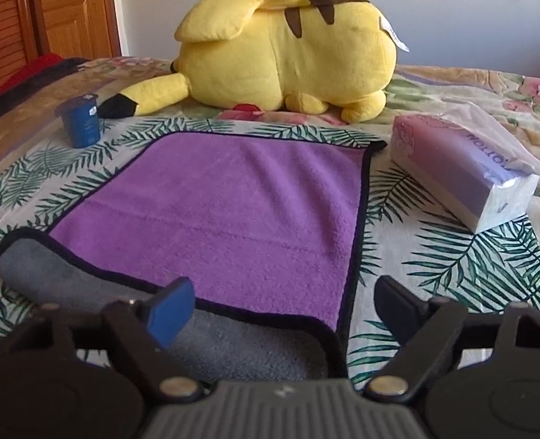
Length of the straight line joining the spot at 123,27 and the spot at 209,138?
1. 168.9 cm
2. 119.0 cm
1

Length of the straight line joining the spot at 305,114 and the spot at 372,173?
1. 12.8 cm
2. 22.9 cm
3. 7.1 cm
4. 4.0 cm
2

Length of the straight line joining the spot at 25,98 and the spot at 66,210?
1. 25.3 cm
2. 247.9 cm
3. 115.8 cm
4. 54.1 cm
4

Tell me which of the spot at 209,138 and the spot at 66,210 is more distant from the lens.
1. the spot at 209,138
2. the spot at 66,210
1

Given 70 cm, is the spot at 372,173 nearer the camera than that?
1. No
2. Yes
2

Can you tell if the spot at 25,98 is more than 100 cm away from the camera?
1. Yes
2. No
2

